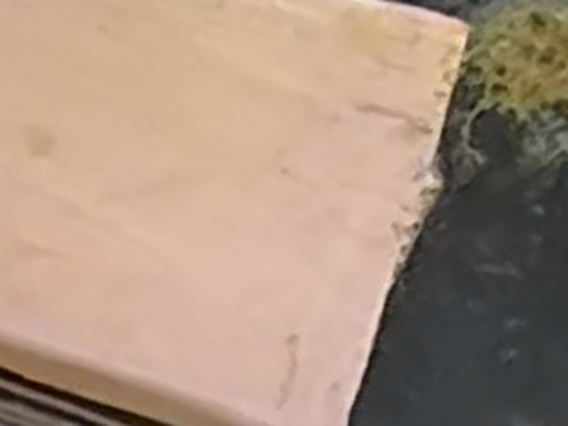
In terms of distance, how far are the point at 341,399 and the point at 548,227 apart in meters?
0.09

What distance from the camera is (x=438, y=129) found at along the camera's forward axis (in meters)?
0.40

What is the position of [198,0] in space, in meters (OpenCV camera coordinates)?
(-0.028, -0.071, 0.429)

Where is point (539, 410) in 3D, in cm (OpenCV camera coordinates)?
(6.4, 5.0, 34.5)

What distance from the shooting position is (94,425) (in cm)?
35.7

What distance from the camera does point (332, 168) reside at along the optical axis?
387 millimetres

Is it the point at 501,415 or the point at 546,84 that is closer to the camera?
the point at 501,415

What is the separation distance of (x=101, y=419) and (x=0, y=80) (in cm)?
11.5

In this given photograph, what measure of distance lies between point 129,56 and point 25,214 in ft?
0.23

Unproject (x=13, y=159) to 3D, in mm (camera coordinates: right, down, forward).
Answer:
(-81, -16, 382)

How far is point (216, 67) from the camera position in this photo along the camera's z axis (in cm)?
41.0

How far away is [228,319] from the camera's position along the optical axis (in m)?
0.35

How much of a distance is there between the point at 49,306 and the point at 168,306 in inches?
1.29

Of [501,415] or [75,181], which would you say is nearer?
[501,415]

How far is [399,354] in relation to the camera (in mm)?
352

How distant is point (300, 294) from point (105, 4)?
0.13 metres

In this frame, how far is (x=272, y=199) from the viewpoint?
14.83 inches

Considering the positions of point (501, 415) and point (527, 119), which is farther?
point (527, 119)

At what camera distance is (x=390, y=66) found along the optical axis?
414 mm

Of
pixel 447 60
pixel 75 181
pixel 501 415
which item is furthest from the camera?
pixel 447 60

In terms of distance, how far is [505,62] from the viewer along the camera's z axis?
42.1cm

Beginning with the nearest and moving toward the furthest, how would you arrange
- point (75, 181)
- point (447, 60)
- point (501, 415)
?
point (501, 415) → point (75, 181) → point (447, 60)

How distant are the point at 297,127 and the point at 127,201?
5.8 cm
